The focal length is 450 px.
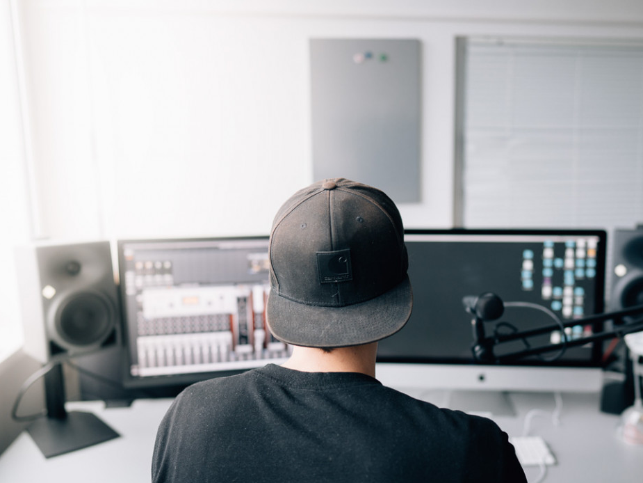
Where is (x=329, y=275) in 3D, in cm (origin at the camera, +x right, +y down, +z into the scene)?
(1, 5, 71)

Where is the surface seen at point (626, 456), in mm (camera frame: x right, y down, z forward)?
(796, 560, 1152)

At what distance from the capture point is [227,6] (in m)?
1.80

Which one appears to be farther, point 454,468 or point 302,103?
point 302,103

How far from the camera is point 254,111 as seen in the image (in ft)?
6.18

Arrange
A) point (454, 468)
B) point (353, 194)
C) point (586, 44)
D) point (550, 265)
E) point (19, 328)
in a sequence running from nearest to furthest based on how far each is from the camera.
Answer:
point (454, 468) < point (353, 194) < point (550, 265) < point (19, 328) < point (586, 44)

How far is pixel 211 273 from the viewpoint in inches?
54.0

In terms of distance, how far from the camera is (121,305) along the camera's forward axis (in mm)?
1374

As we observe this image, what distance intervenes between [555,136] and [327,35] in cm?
112

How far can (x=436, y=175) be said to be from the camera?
1.98 meters

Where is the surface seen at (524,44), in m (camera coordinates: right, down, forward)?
(0.90, -0.87, 1.95)

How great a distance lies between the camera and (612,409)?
1351mm

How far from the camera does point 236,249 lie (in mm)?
1371

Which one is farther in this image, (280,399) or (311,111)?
(311,111)

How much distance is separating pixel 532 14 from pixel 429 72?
51 centimetres

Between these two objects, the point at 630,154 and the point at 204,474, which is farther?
the point at 630,154

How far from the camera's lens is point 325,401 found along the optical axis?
0.67m

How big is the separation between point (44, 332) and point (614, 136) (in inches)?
93.2

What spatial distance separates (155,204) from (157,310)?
0.67 m

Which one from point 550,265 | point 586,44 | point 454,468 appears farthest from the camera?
point 586,44

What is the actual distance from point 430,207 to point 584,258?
2.66 ft

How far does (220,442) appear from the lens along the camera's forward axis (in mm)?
682

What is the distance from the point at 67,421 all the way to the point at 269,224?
39.1 inches
